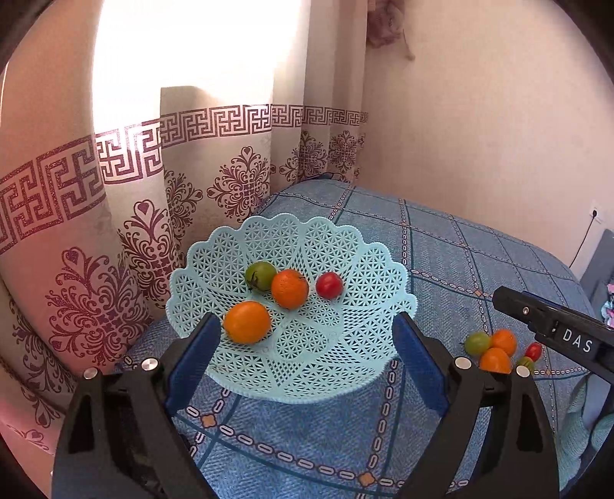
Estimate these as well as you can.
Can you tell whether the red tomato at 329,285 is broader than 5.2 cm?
nope
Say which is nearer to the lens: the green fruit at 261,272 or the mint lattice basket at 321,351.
the mint lattice basket
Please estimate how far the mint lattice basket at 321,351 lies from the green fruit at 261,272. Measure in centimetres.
9.7 cm
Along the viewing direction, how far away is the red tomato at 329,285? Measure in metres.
0.243 m
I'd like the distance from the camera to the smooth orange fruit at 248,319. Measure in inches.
7.5 in
